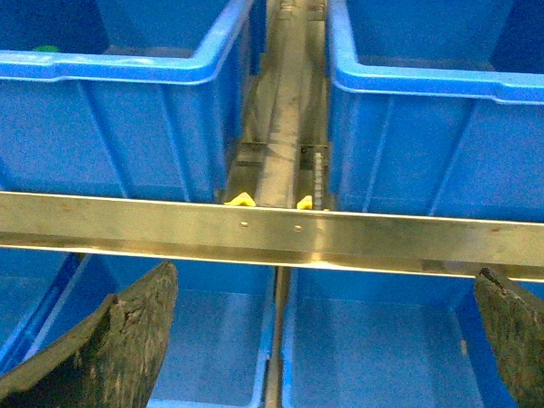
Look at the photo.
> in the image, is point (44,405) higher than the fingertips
No.
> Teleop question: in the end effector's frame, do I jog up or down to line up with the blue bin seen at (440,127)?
Move down.
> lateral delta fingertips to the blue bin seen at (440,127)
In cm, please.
My estimate is 11.4 centimeters to the right.
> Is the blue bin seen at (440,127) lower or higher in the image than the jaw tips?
The blue bin seen at (440,127) is higher in the image.
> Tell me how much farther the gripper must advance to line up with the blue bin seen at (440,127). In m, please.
Estimated 0.202 meters.
